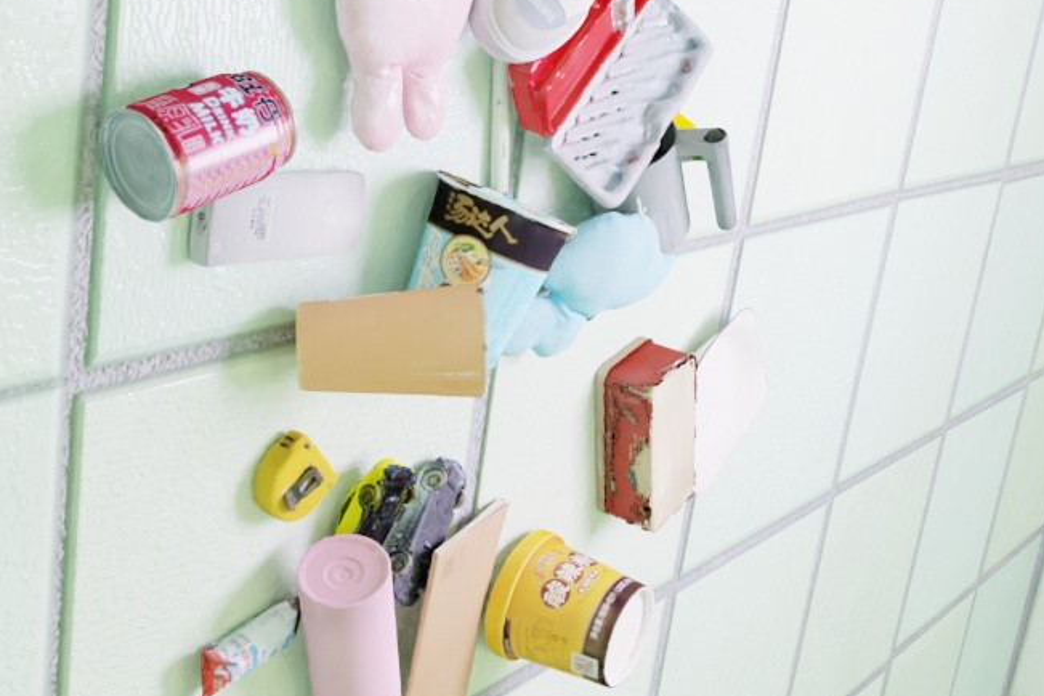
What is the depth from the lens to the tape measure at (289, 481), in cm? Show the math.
Opposite edges: (259, 509), (319, 449)
Actual size across the view ≈ 5.8 cm
Apparent size = √((319 − 259)² + (509 − 449)²) = 85 px
Focal length ≈ 1470 px
Depth = focal length × actual size / apparent size = 1470 × 5.8 / 85 = 100.3 cm
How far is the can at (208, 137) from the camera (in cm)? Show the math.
Opposite edges: (105, 176), (291, 110)
Actual size across the view ≈ 11.2 cm
Apparent size = √((291 − 105)² + (176 − 110)²) = 197 px
Depth = focal length × actual size / apparent size = 1470 × 11.2 / 197 = 83.6 cm
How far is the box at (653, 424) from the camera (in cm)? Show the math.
Opposite edges: (650, 339), (645, 530)
Actual size across the view ≈ 17.9 cm
Apparent size = √((650 − 645)² + (530 − 339)²) = 191 px
Depth = focal length × actual size / apparent size = 1470 × 17.9 / 191 = 137.8 cm
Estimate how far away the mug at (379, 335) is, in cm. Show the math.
Opposite edges: (296, 342), (486, 342)
Actual size across the view ≈ 12.6 cm
Apparent size = 486 − 296 = 190 px
Depth = focal length × actual size / apparent size = 1470 × 12.6 / 190 = 97.5 cm
